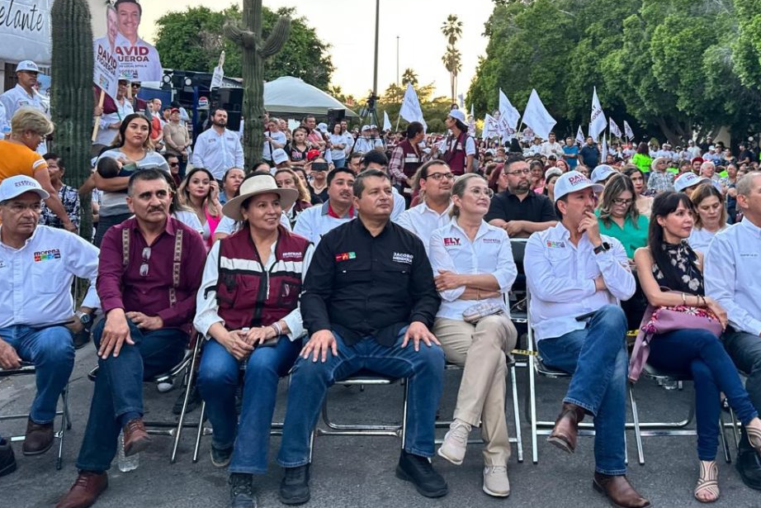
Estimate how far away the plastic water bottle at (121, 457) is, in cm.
449.2
